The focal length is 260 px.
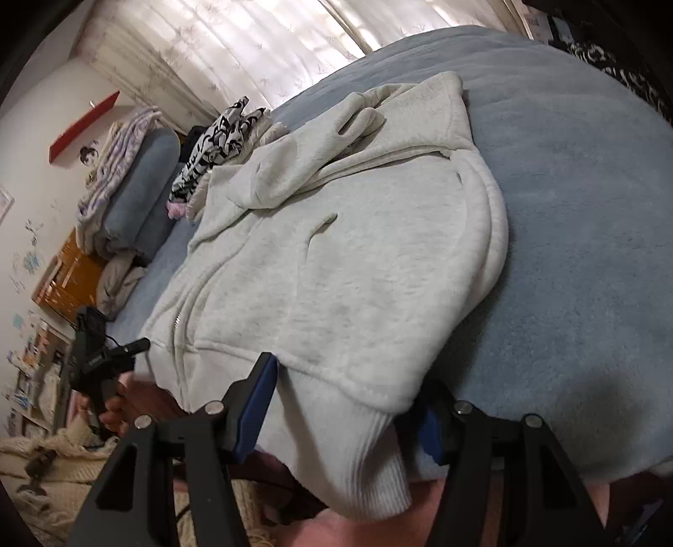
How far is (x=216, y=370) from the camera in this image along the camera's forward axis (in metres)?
0.174

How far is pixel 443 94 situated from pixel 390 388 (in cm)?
37.0

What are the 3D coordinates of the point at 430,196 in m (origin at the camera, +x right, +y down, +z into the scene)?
(0.066, -0.068, 0.168)

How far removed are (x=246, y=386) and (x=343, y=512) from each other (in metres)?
0.071

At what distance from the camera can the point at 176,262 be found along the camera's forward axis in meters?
0.593

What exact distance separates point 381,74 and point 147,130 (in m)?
1.045

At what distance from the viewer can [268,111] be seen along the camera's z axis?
1.953ft

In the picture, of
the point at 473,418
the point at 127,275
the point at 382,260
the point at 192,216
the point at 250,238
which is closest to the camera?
the point at 473,418

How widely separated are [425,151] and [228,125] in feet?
1.802

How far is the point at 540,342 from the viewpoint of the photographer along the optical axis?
0.089 m

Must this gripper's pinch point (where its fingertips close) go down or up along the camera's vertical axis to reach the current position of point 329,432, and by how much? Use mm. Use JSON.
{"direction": "down", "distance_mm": 21}

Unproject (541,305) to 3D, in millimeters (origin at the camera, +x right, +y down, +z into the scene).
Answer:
(99, 7, 97)

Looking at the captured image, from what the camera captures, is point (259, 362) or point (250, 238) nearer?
point (259, 362)

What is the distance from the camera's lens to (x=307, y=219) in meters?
0.252

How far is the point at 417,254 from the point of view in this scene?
0.128 m

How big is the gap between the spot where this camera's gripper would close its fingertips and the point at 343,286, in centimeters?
3.9

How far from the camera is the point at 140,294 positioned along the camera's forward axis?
71.0 centimetres

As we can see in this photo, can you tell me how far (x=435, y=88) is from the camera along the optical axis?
270mm

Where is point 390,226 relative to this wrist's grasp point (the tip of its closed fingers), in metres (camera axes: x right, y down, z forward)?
(0.034, -0.079, 0.035)

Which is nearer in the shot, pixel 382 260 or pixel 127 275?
pixel 382 260

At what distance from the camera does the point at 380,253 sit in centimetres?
14.6

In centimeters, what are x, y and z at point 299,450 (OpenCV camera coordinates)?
(-1.8, 7.5, 10.4)

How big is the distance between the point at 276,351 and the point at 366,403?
5.8 cm

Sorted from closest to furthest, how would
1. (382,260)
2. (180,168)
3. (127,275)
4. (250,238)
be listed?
(382,260) → (250,238) → (127,275) → (180,168)

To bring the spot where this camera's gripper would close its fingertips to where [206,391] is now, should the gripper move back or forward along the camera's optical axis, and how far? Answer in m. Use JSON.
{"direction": "forward", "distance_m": 0.051}

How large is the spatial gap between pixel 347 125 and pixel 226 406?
331 millimetres

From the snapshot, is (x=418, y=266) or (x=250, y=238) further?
(x=250, y=238)
